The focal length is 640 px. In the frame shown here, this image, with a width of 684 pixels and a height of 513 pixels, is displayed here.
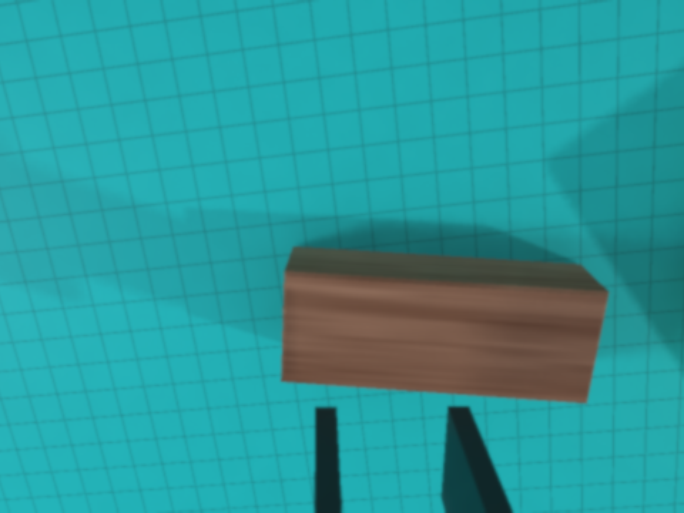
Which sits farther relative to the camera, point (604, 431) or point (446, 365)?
point (604, 431)

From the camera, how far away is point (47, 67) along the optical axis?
0.509ft

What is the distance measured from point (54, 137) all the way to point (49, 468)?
0.333 feet

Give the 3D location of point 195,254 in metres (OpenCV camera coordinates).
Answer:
(-0.039, -0.001, 0.169)

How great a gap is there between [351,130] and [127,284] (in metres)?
0.07

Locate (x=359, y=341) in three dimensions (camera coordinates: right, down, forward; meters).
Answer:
(0.004, 0.020, 0.152)

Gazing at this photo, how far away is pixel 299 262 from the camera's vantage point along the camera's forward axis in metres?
0.15

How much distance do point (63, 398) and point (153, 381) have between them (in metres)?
0.03

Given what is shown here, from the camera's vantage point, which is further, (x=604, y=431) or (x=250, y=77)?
(x=604, y=431)

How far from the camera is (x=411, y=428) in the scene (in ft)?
0.60

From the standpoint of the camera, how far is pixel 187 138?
0.523 ft

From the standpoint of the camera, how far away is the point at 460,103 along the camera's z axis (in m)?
0.15

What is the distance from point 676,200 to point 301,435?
4.66 inches

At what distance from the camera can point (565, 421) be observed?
181 mm

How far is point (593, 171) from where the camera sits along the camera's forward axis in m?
0.16

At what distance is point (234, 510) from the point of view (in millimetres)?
194

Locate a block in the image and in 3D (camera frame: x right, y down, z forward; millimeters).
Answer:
[441, 324], at (23, 16, 150)
